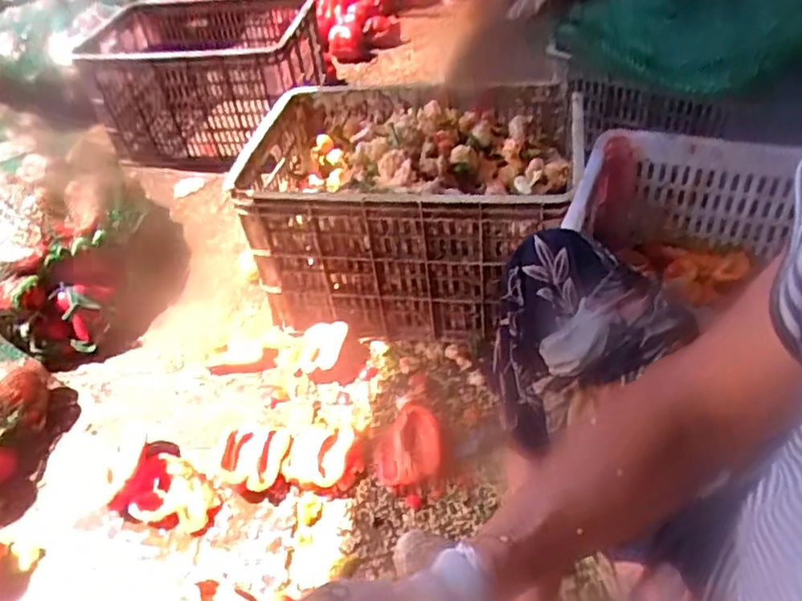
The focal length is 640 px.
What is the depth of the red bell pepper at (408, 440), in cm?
90.4
